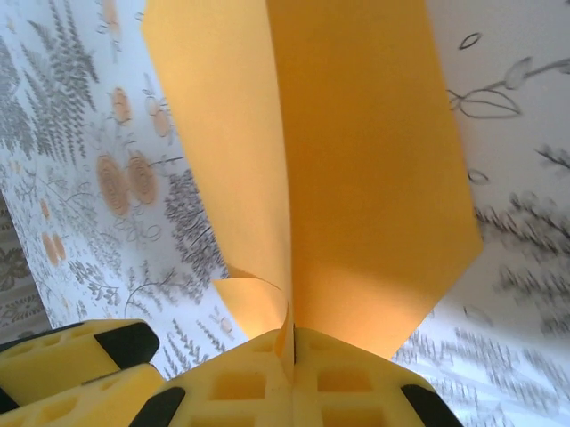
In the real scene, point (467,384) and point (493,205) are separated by 0.054 meters, point to point.
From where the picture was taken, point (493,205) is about 0.081 meters away.
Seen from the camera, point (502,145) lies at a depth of 0.076 meters.
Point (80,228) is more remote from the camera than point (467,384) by 0.184 meters.
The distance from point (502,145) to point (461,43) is 0.024 meters.
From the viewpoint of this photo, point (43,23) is 0.218 meters away.
